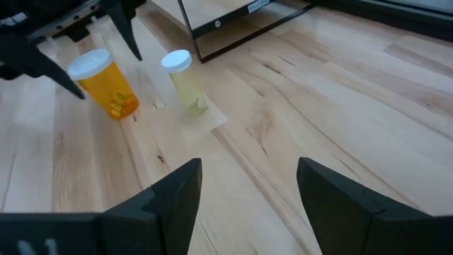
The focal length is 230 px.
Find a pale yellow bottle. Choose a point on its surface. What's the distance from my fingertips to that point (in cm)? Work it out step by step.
Where the fingertips would meet: at (249, 166), depth ~ 10.9 cm
Pale yellow bottle: at (177, 61), depth ~ 19.7 cm
Ahead = object depth - fingertip depth = 19.7 - 10.9 = 8.8 cm
Right of the fingertips ~ -5.3 cm
Down from the fingertips ~ -7.5 cm
Total distance = sqrt(ahead**2 + right**2 + down**2) = sqrt(8.8**2 + (-5.3)**2 + (-7.5)**2) = 12.7 cm
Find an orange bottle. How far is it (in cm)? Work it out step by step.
Location: (93, 70)
Opposite edges: (92, 97), (119, 70)
Span in pixels = sqrt((119 - 92)**2 + (97 - 70)**2) = 38 px
Physical span ~ 3.9 cm
Distance from the camera = focal length * physical span / span in pixels = 230 * 3.9 / 38 = 23.6 cm
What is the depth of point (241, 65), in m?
0.284
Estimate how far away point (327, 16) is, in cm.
31.7
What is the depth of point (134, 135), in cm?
24.0
